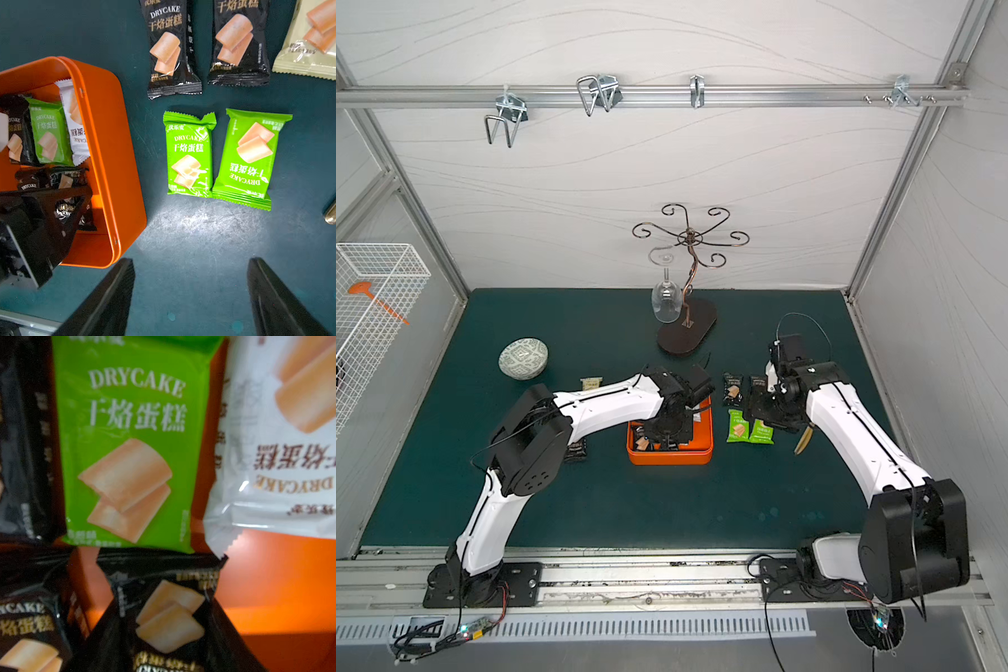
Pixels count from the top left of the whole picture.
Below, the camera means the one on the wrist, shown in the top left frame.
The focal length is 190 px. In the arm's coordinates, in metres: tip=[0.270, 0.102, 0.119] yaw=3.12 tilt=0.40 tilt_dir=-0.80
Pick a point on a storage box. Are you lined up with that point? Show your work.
Storage box: at (112, 163)
Spot straight below the gripper: (217, 200)
Offset right in the picture ≈ -0.098 m
Offset up in the picture ≈ 0.035 m
Picture right, in the arm's axes = (cos(yaw), sin(yaw)) = (cos(3.12), sin(3.12)) = (-1.000, 0.022)
Picture up, in the arm's axes = (-sin(yaw), cos(yaw)) = (-0.022, -1.000)
Move = offset right × picture right + offset up × picture up = -0.098 × (-1.000, 0.022) + 0.035 × (-0.022, -1.000) = (0.097, -0.037) m
Goal = tip + move = (0.270, 0.102) + (0.097, -0.037) = (0.367, 0.065) m
Distance to move = √(0.097² + (-0.037)²) = 0.104 m
Lined up (within 0.02 m)? 0.104 ≥ 0.02, so no
